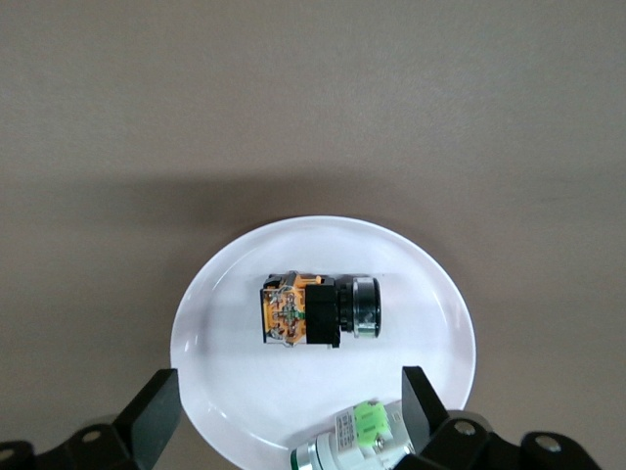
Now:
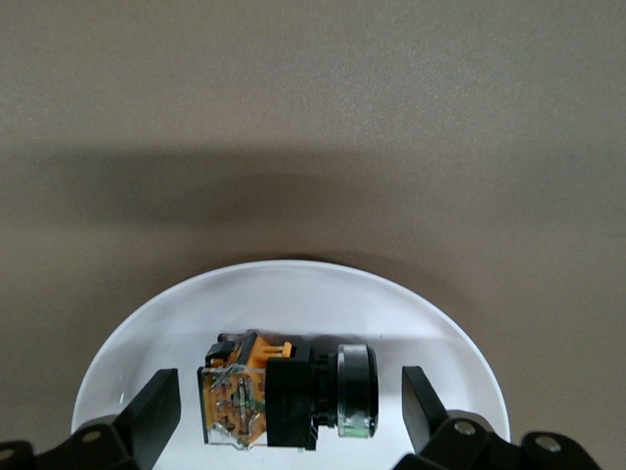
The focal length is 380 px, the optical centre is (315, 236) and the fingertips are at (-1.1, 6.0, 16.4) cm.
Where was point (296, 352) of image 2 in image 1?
[324, 281]
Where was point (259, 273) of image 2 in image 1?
[296, 229]
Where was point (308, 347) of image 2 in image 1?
[332, 280]
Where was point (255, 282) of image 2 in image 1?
[294, 235]
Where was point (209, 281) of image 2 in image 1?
[261, 235]
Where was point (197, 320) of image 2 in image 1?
[254, 264]
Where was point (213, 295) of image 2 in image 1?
[264, 246]
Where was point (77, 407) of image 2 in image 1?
[176, 322]
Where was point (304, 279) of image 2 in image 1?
[328, 232]
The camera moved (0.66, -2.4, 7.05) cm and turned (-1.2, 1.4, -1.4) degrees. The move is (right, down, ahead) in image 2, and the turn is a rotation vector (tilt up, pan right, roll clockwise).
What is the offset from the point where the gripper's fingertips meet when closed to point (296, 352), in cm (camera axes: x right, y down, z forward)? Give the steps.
Same point in image 1: (324, 281)
Lens distortion: small
With the camera's turn undone = (324, 281) rotated by (1.2, -1.4, 1.4) degrees = (314, 273)
Parallax in y = 273 - 352 = -79 px
Pixels from centre = 273 - 236 = 37 px
Depth = (focal length · move down - pixels from centre · move ahead) / parallax = (380 · (-2.4) - 37 · 7.05) / (-79) = (-912 - 260.85) / (-79) = -1172.85 / (-79) = 14.8 cm
Right of the camera = (x - centre x) · depth / focal length = (296 - 315) · 14.8 / 380 = -0.7 cm
Down from the camera = (y - centre y) · depth / focal length = (352 - 236) · 14.8 / 380 = 4.5 cm
From the fingertips = (right, down, depth) - fingertips = (-0.7, 4.5, 14.8) - (-1.1, 6.0, 16.4) = (0.4, -1.5, -1.6) cm
Between the fingers? maybe
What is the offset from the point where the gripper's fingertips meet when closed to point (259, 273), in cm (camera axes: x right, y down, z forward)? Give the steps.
Same point in image 1: (296, 229)
Lens distortion: small
With the camera's turn undone = (296, 229) rotated by (1.2, -1.4, 1.4) degrees = (287, 220)
Parallax in y = 220 - 273 = -53 px
Pixels from centre = 220 - 236 = -16 px
Depth = (focal length · move down - pixels from centre · move ahead) / parallax = (380 · (-2.4) - (-16) · 7.05) / (-53) = (-912 - (-112.8)) / (-53) = -799.2 / (-53) = 15.1 cm
Right of the camera = (x - centre x) · depth / focal length = (259 - 315) · 15.1 / 380 = -2.2 cm
Down from the camera = (y - centre y) · depth / focal length = (273 - 236) · 15.1 / 380 = 1.5 cm
From the fingertips = (right, down, depth) - fingertips = (-2.2, 1.5, 15.1) - (-1.1, 6.0, 16.4) = (-1.1, -4.5, -1.3) cm
Between the fingers? no
